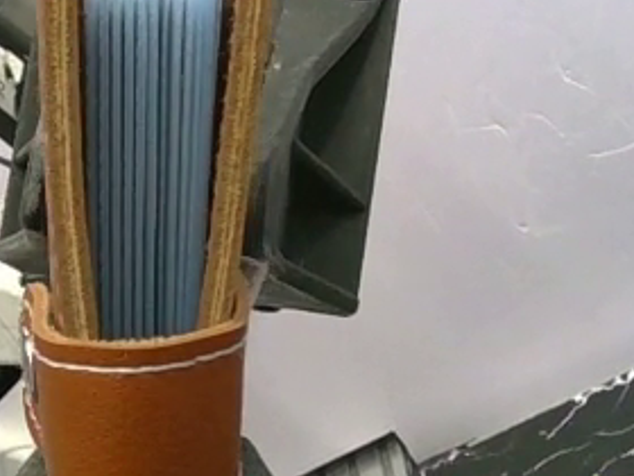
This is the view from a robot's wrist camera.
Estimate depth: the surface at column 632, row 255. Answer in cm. 79.2 centimeters
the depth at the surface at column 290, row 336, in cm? 79.9 centimeters
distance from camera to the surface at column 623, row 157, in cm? 76.2 centimeters
